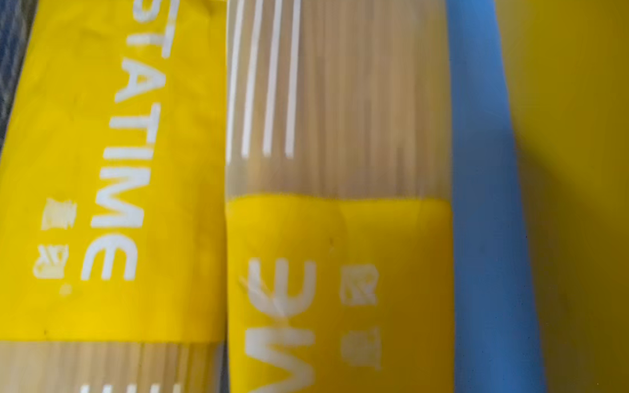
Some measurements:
Question: Estimate the distance between the camera and point column 194, row 280. Answer in mm. Number only.
Answer: 114

Question: Depth difference? point column 145, row 39 vs. point column 411, row 384. Answer in mm. Number only.
Answer: 59

Question: i need the depth for point column 218, row 202
Answer in mm. Number only.
Answer: 124

